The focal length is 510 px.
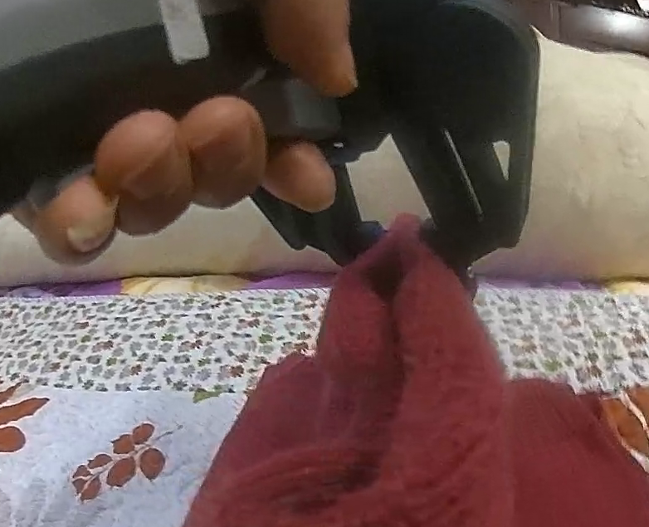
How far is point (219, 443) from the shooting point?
327 millimetres

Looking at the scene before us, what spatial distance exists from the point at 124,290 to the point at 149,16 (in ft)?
1.735

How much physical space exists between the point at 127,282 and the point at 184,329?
0.561 feet

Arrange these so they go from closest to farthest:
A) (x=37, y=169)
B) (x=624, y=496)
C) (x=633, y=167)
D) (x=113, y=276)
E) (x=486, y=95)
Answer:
(x=37, y=169) → (x=486, y=95) → (x=624, y=496) → (x=633, y=167) → (x=113, y=276)

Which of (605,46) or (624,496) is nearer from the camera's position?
(624,496)

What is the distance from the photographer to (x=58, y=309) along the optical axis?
21.35 inches

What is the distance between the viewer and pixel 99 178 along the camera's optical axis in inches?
3.90

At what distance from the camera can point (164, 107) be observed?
0.106 m

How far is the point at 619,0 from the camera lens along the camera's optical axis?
1.366m

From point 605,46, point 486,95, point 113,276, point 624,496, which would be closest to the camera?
point 486,95

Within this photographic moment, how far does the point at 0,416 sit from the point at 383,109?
1.414 ft

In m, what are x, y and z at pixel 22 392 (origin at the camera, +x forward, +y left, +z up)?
(0.421, 0.296, -0.100)

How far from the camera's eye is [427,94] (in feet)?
0.507

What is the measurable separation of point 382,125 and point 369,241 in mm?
63

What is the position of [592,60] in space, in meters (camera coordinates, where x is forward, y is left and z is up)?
(0.506, -0.291, 0.258)

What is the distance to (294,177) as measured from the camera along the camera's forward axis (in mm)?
155

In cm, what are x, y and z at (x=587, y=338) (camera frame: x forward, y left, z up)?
(39.7, -22.6, -5.8)

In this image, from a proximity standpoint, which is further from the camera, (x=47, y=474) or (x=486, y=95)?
(x=47, y=474)

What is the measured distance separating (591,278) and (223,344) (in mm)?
400

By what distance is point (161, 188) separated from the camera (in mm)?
108

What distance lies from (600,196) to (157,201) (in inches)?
19.14

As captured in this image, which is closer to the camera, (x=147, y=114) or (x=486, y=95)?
(x=147, y=114)

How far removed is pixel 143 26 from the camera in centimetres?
9.8
